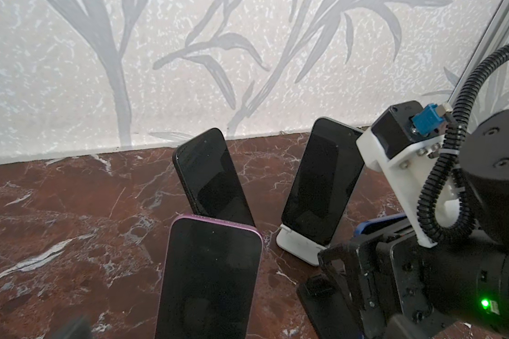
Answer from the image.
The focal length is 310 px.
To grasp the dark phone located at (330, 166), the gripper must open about 7 centimeters.
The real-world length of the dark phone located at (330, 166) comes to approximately 14 centimeters.
